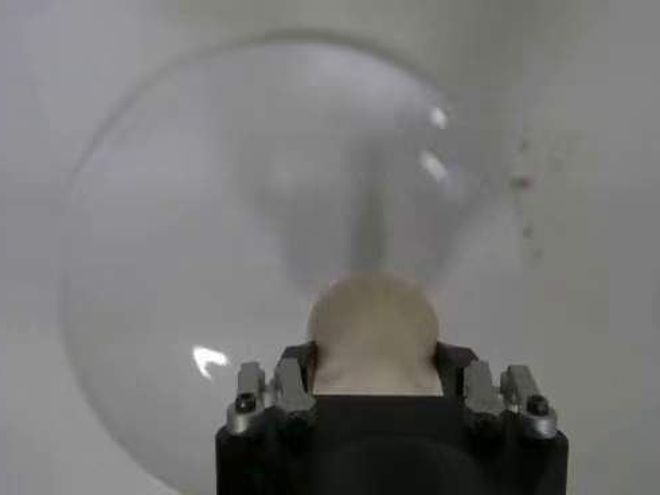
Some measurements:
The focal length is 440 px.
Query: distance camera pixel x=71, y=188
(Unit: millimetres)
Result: 308 mm
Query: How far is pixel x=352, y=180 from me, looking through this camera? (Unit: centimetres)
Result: 31.6 cm
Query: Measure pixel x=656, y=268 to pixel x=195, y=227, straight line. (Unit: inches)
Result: 14.3 in
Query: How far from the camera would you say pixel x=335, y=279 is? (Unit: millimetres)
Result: 318 mm
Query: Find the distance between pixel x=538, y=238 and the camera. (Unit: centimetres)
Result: 33.4 cm
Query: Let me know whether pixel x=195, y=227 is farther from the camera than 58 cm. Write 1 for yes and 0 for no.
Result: 0
